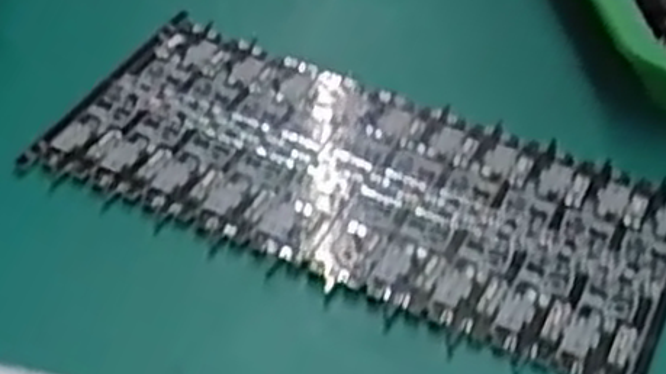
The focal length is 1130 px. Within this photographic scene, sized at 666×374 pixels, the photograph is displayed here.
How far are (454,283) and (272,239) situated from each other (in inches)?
1.80

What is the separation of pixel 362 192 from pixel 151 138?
5.8 cm

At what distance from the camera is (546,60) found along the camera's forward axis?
1.349ft

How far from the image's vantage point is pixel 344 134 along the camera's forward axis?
1.012 feet

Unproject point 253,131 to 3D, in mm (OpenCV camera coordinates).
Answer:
(-22, -15, 305)

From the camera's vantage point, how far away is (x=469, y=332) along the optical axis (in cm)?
26.0

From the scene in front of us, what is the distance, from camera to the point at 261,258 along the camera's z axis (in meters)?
0.275

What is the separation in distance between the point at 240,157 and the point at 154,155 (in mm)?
23

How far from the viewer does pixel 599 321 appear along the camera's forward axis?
0.266 metres

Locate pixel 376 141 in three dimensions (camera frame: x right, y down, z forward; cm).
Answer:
(1.2, -1.2, 30.7)

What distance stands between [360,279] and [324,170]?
1.55 inches

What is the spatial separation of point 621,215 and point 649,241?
1.1 cm

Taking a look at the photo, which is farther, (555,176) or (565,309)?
(555,176)

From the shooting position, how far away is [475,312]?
0.864 ft

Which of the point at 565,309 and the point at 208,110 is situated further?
the point at 208,110

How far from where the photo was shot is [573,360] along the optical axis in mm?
256

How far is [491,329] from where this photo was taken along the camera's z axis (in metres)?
0.261

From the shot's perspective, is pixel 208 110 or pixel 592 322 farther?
pixel 208 110

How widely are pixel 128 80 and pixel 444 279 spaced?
111mm

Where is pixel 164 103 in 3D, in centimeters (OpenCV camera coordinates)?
(-4.7, -2.3, 31.3)

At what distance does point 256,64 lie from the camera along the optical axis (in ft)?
1.078
